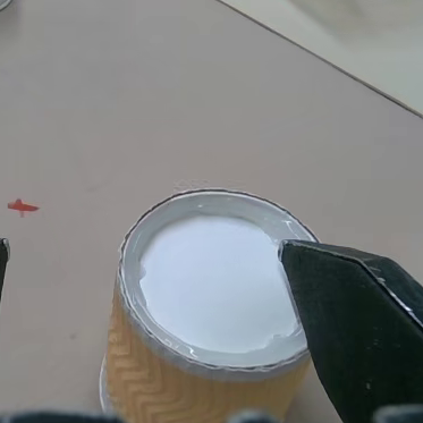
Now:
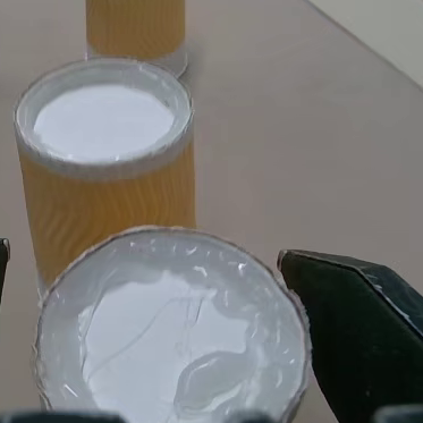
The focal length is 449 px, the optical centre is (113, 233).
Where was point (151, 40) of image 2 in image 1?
out of view
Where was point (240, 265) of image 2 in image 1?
moved
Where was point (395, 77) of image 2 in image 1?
out of view
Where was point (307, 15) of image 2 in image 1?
out of view
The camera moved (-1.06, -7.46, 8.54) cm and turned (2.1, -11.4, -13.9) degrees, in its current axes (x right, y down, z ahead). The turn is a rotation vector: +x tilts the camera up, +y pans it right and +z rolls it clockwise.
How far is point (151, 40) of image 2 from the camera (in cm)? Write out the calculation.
Same point in image 1: out of view, so can't triangulate
Depth by eye: about 25.9 cm
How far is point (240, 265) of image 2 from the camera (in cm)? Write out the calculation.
Same point in image 1: it moved, so can't triangulate
Depth by eye: about 9.0 cm
